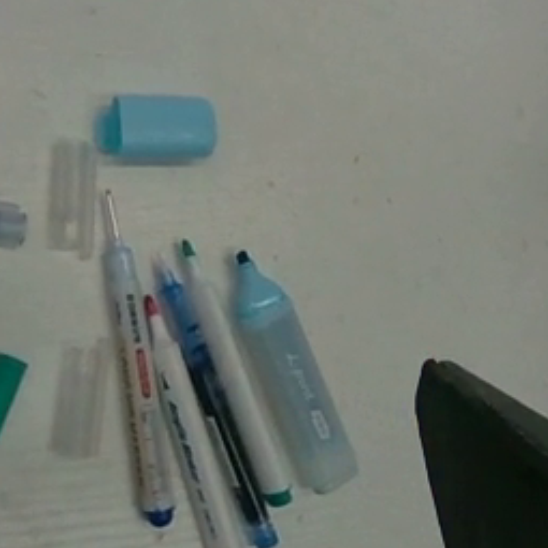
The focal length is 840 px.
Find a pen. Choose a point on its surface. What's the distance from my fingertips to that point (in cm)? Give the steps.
Where the fingertips would meet: pixel (179, 370), depth ≈ 14.8 cm
Pen: pixel (119, 263), depth ≈ 31.4 cm
Forward = object depth − fingertip depth = 31.4 − 14.8 = 16.6 cm
Right of the fingertips ≈ -3.2 cm
Down from the fingertips ≈ -1.3 cm
Straight-line distance = √(forward² + right² + down²) = √(16.6² + (-3.2)² + (-1.3)²) = 17.0 cm
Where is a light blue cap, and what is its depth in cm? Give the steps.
Location: (142, 127)
Edge pixels: (95, 128), (215, 128)
Apparent size = 215 − 95 = 120 px
Physical size ≈ 4.6 cm
Distance from the camera = focal length × physical size / apparent size = 840 × 4.6 / 120 = 32.2 cm
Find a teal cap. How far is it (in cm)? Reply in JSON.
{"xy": [5, 375], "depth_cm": 29.4}
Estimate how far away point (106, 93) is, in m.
0.33
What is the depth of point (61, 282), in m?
0.31
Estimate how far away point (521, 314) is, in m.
0.40
